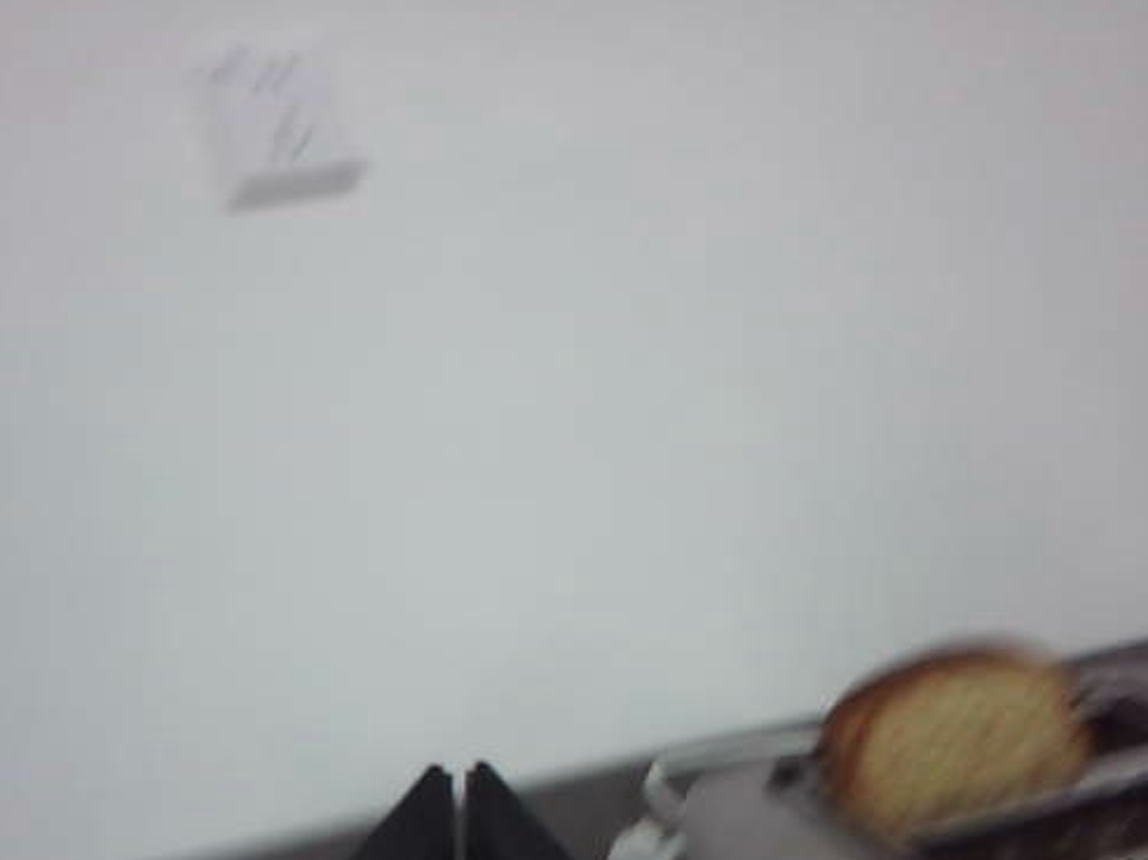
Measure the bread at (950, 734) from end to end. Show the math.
Physical size ≈ 10.0 cm
Edges: (825, 775), (1070, 696)
Size in the image = √((1070 − 825)² + (775 − 696)²) = 257 px
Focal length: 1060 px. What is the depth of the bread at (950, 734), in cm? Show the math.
Distance = focal length × physical size / size in the image = 1060 × 10.0 / 257 = 41.2 cm
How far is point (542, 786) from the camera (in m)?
0.826
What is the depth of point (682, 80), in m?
0.756
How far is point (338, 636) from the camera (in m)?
0.779
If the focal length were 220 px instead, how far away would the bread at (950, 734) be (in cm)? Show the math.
Distance = focal length × physical size / size in the image = 220 × 10.0 / 257 = 8.6 cm
